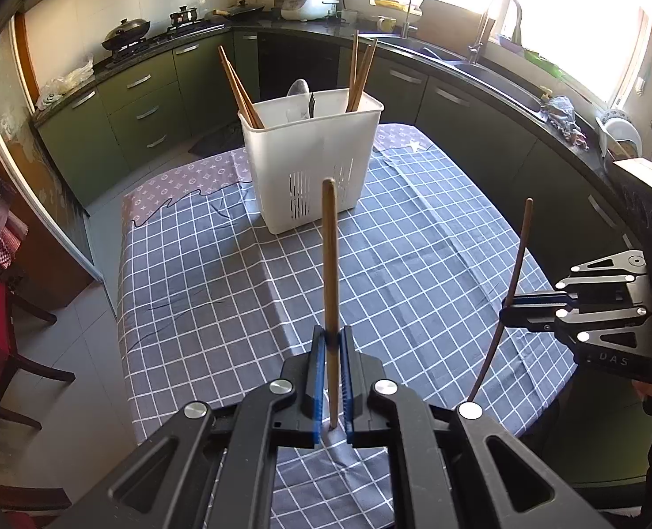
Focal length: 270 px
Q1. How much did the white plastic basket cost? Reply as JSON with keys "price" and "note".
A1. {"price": null, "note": "can't tell the price from the photo"}

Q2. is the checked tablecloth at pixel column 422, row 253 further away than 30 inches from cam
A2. no

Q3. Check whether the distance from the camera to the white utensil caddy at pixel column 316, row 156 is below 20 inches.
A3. yes

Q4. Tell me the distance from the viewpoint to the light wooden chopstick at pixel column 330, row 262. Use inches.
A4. 4.2

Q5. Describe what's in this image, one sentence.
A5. A gripper holds a wooden stick upright over a kitchen table with a checked cloth and a white utensil basket, while another gripper at the right holds a second, slanted stick.

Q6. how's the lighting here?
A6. Bright daylight, window blown out at top right

